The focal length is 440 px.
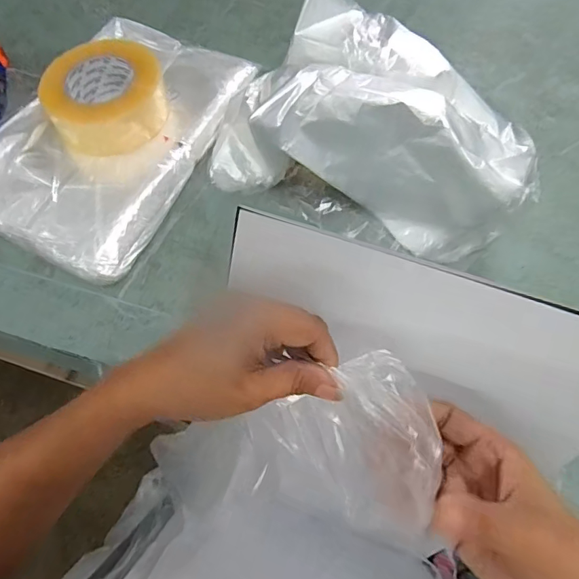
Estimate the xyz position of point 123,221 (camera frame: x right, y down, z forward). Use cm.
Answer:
(-17.6, -7.2, 44.7)

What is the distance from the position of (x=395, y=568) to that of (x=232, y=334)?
0.361m

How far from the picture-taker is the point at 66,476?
269 millimetres

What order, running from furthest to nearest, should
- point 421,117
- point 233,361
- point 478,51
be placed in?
point 478,51
point 421,117
point 233,361

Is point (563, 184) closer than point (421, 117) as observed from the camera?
No

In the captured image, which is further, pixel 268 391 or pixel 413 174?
pixel 413 174

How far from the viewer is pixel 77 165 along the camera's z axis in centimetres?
47.0

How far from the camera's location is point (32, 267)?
0.459 metres

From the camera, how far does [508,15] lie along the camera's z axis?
655 millimetres

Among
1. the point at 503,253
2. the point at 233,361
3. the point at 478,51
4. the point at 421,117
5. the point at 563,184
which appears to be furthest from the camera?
the point at 478,51

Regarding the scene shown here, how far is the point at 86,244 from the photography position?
426 mm

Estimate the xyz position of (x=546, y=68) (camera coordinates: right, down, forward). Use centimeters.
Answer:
(33.5, -29.0, 58.8)

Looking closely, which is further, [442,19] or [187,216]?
[442,19]

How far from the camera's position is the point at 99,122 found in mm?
468

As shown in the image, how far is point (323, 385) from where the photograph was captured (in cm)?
25.8

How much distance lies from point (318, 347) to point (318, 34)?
0.346 metres

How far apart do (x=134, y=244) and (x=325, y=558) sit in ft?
1.161

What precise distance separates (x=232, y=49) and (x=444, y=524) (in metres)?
0.617

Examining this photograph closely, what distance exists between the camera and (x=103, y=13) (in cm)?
65.4

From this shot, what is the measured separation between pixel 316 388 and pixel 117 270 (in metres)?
0.276

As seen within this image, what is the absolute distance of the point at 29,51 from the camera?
24.71 inches

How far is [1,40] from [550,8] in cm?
83.1

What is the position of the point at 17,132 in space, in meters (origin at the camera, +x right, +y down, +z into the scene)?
(-0.316, -0.182, 0.478)
